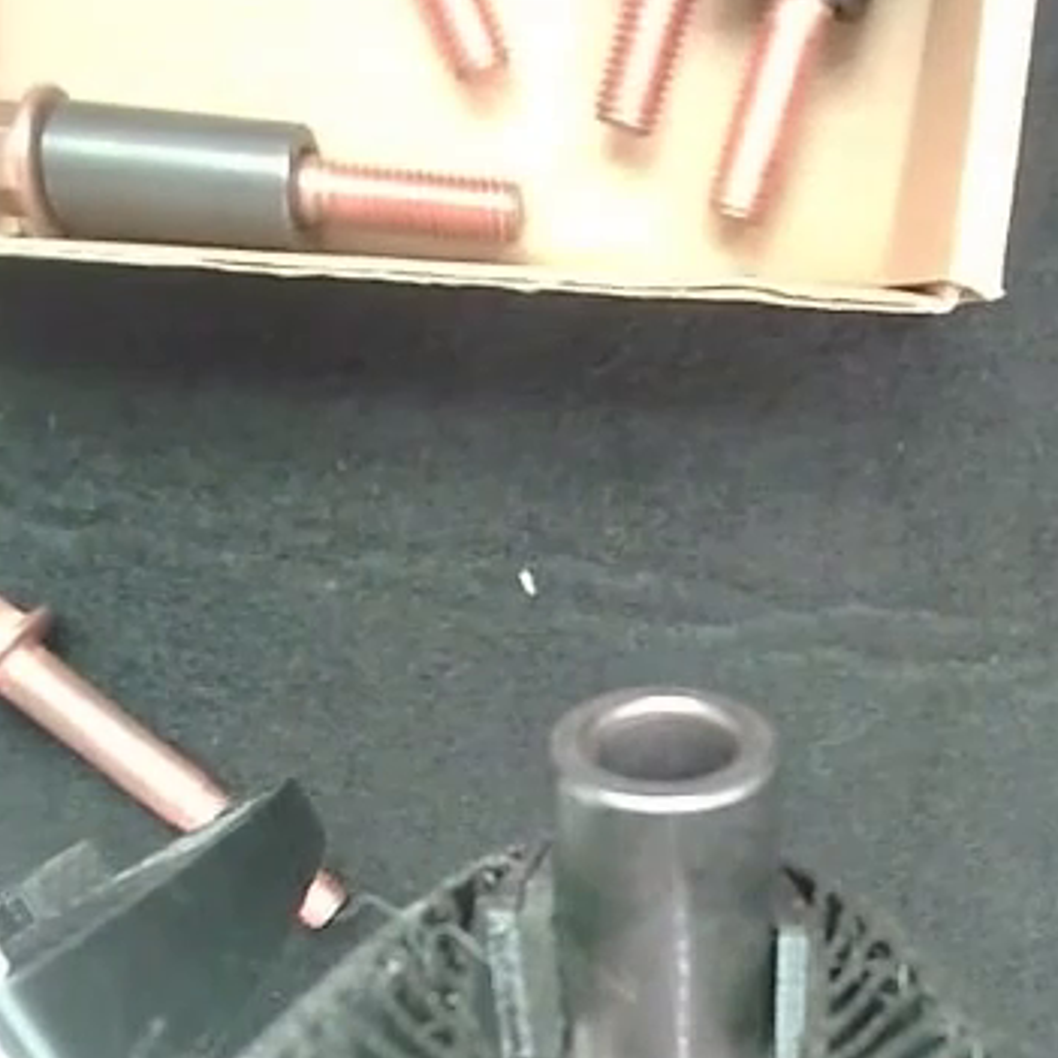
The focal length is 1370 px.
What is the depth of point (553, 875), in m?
0.123
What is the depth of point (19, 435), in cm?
22.0
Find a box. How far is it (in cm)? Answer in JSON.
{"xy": [218, 37], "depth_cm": 19.2}
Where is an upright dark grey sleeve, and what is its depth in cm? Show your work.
Pixel: (661, 863)
Opposite edges: (555, 922), (772, 915)
Apparent size = √((772 − 555)² + (922 − 915)²) = 217 px
Physical size ≈ 1.9 cm
Distance = focal length × physical size ÷ apparent size = 1370 × 1.9 ÷ 217 = 12.0 cm
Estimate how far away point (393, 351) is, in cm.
21.6
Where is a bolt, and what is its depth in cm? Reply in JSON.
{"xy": [110, 733], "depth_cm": 22.0}
